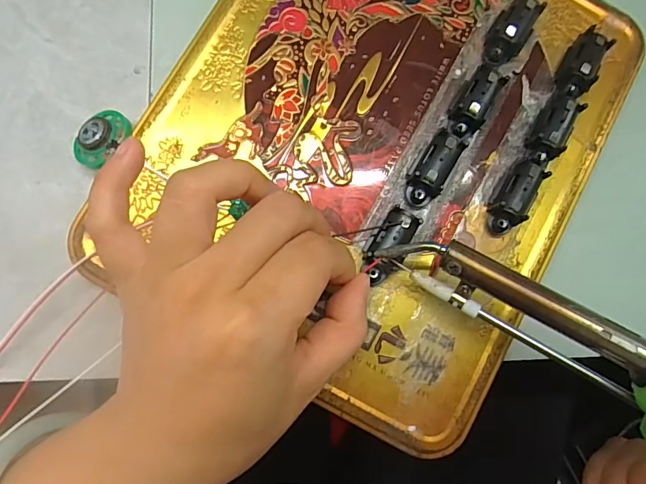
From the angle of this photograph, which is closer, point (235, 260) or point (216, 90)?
point (235, 260)

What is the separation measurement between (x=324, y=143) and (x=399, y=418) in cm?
12.6

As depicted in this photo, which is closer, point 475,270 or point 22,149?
point 475,270

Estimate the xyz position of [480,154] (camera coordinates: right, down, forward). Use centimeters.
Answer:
(7.4, -4.1, 21.5)

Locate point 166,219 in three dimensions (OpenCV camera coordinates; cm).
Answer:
(-4.8, -0.7, 14.8)

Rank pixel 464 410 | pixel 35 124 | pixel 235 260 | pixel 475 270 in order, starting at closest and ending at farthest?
pixel 235 260 → pixel 475 270 → pixel 464 410 → pixel 35 124

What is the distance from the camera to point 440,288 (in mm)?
188

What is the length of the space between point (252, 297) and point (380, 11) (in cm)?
15.5

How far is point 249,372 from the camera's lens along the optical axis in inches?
5.57

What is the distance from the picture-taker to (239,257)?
0.149 meters

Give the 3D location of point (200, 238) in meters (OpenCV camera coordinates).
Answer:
(-0.039, -0.001, 0.152)

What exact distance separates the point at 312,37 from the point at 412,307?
132 mm

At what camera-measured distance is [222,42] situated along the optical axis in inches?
8.52

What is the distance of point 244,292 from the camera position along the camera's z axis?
5.65 inches

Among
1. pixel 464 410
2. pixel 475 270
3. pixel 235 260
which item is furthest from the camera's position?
pixel 464 410

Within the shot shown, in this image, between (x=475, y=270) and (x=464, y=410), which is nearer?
(x=475, y=270)

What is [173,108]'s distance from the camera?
0.212 meters

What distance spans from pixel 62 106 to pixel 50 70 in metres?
0.018

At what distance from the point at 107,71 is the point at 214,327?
15.4 cm

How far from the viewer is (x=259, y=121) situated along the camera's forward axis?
0.697ft

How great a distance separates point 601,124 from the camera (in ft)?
0.719

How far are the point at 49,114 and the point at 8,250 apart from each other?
0.064 meters

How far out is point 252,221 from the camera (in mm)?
155
